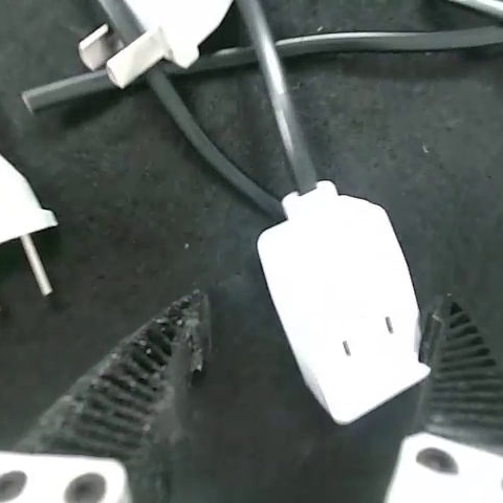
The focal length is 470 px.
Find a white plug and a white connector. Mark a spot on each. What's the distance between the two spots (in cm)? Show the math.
White plug: at (336, 272), depth ~ 10.6 cm
White connector: at (176, 25), depth ~ 10.4 cm
Gap across the image ~ 6.5 cm
Depth gap = 10.6 - 10.4 = 0.2 cm
Distance = sqrt(gap across the image**2 + depth gap**2) = sqrt(6.5**2 + 0.2**2) = 6.5 cm
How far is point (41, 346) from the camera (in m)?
0.123
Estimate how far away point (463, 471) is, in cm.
7.3
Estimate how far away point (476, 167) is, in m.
0.134
